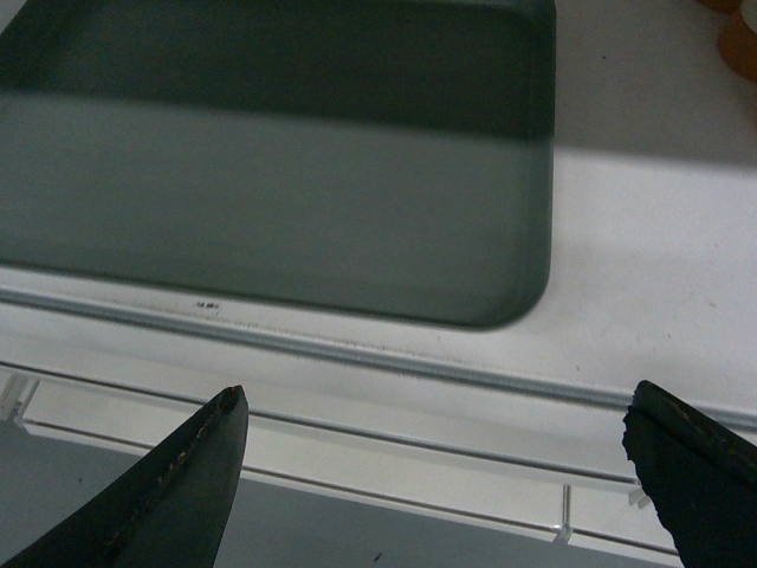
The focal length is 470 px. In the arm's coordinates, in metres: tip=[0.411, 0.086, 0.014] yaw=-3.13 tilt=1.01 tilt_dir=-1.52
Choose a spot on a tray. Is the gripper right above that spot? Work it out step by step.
Tray: pixel (273, 179)
Spot straight below the gripper: (425, 463)
Gap right in the picture ≈ -0.079 m
Gap up in the picture ≈ 0.145 m
Picture right, in the arm's axes = (cos(yaw), sin(yaw)) = (cos(-3.13), sin(-3.13)) = (-1.000, -0.012)
Picture up, in the arm's axes = (-sin(yaw), cos(yaw)) = (0.012, -1.000)
Move = gap right · picture right + gap up · picture up = -0.079 · (-1.000, -0.012) + 0.145 · (0.012, -1.000) = (0.081, -0.144) m
Goal = tip + move = (0.411, 0.086) + (0.081, -0.144) = (0.492, -0.058) m
Distance to move = √(0.081² + (-0.144)²) = 0.165 m
Lined up (within 0.02 m)? 0.165 ≥ 0.02, so no
